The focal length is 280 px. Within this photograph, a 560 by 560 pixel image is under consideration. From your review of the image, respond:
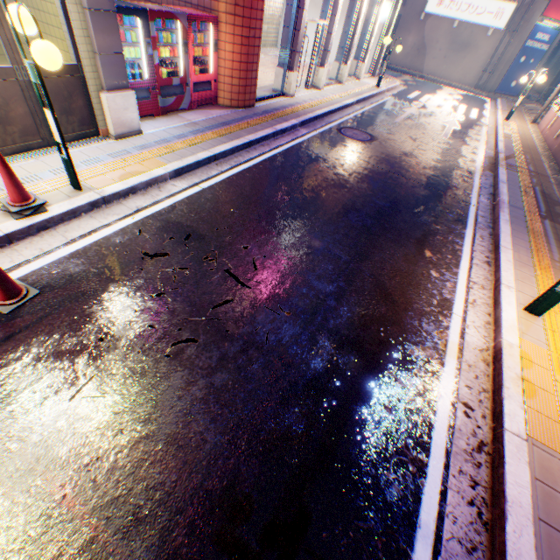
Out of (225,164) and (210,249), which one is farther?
(225,164)

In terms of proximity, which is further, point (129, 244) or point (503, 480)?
point (129, 244)

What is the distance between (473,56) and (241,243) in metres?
30.2

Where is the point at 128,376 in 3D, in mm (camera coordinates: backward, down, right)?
(-2875, 993, -1559)

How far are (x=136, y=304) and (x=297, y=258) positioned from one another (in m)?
2.48

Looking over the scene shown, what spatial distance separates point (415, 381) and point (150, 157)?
6.13m

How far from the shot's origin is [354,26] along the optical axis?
13344 millimetres

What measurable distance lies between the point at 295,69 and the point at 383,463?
41.0ft

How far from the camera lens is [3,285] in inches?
121

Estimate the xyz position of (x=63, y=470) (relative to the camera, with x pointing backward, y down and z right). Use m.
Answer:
(-2.28, 1.55, -1.76)

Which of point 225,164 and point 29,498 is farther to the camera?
point 225,164

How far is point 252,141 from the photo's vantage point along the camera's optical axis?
24.2ft

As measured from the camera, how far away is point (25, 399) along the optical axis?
8.46 feet

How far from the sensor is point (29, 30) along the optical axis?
341 cm

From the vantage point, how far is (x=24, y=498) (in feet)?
6.98

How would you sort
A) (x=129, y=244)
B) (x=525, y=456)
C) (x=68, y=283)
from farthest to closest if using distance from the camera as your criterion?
(x=129, y=244)
(x=68, y=283)
(x=525, y=456)

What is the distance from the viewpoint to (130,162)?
5480mm

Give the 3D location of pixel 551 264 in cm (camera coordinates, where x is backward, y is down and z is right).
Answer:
(-550, -30, 534)

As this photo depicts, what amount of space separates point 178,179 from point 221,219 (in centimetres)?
153

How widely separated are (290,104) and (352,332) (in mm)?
9879

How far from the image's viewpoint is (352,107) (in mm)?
12664

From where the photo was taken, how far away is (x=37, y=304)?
3.27m

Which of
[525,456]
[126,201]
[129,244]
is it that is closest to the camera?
[525,456]
